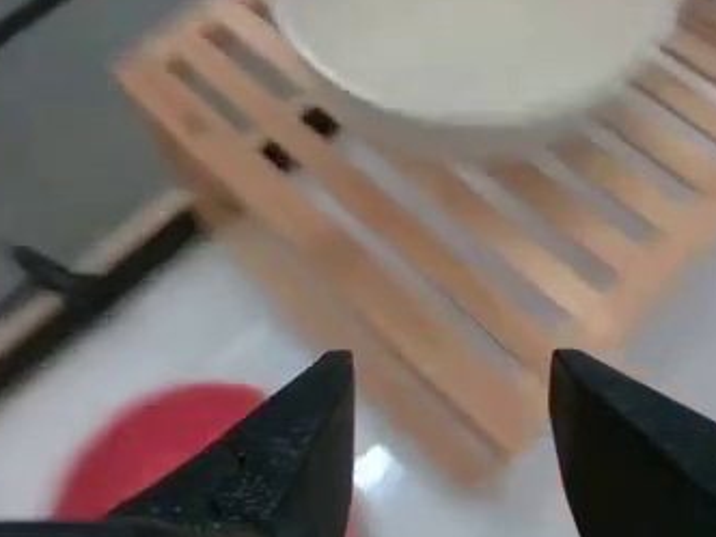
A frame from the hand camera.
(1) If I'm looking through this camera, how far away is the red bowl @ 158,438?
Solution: About 15.1 in.
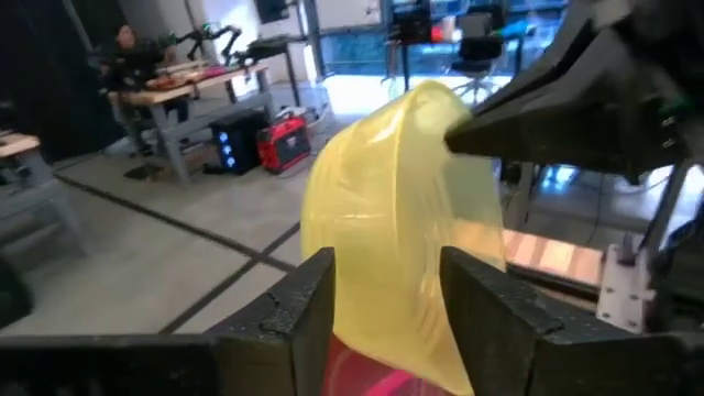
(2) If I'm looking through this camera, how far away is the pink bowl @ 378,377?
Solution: About 10.6 in.
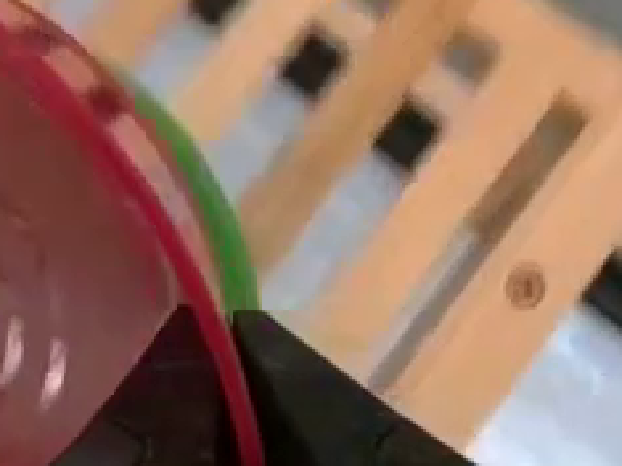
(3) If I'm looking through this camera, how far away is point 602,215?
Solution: About 7.7 in.
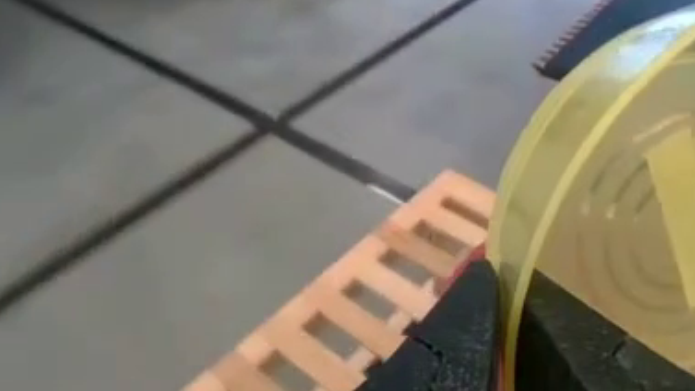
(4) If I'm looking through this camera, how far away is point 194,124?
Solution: About 90.5 in.
